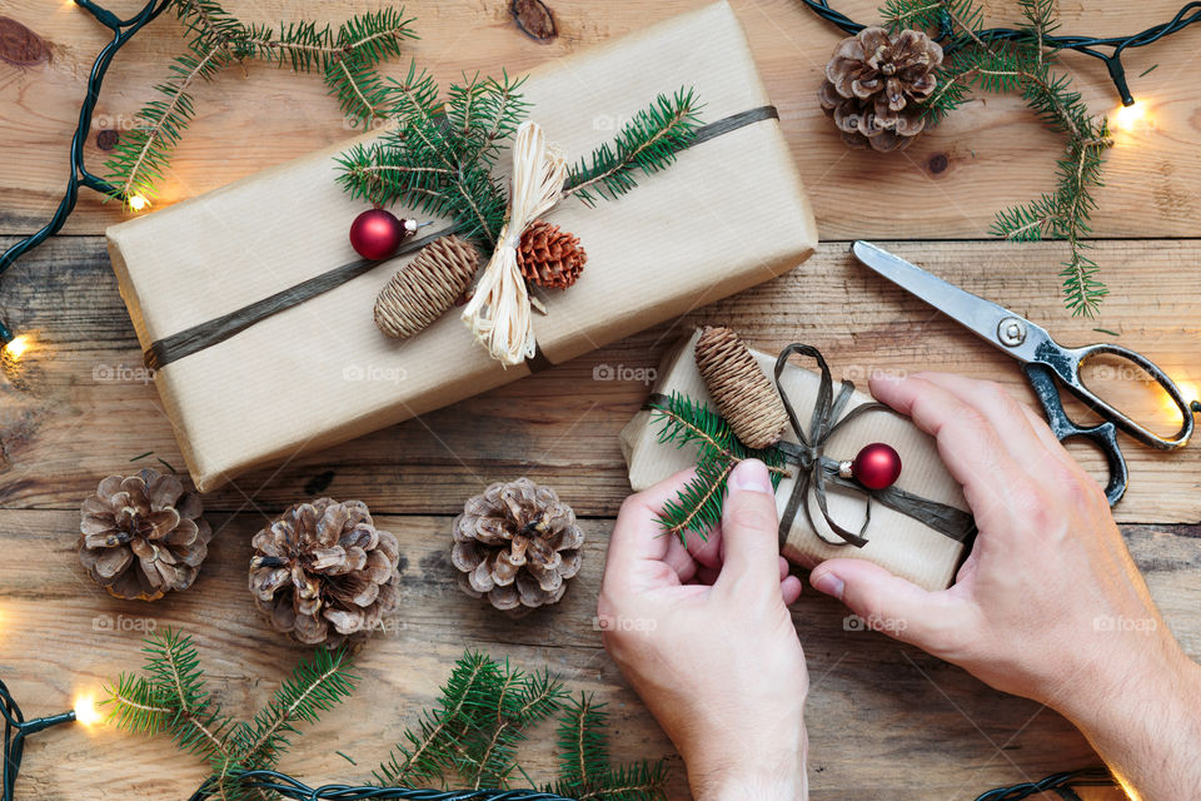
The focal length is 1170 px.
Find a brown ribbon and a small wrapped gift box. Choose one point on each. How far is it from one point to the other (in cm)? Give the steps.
Brown ribbon: at (353, 270), depth ≈ 56.8 cm
Small wrapped gift box: at (845, 505), depth ≈ 57.7 cm
Gap in the image plane ≈ 26.6 cm
Depth gap = 57.7 − 56.8 = 0.9 cm
Distance = √(gap in the image plane² + depth gap²) = √(26.6² + 0.9²) = 26.6 cm
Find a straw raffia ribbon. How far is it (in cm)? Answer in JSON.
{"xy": [503, 272], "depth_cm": 53.6}
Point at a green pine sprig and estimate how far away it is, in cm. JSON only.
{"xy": [473, 142], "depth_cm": 55.9}
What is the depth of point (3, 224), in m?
0.626
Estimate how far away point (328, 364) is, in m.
0.568
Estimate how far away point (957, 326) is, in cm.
62.9
